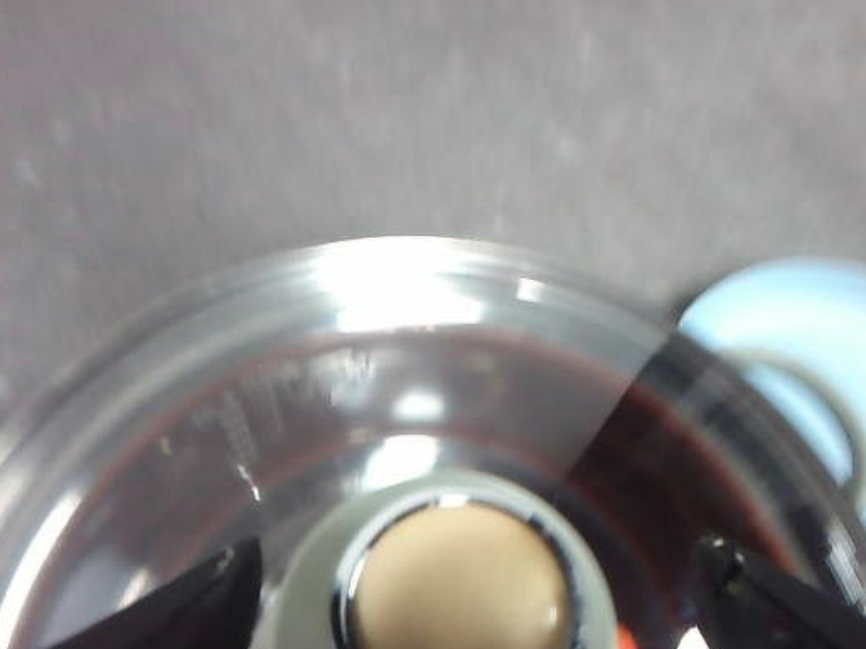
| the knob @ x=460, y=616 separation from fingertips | 1.0 centimetres |
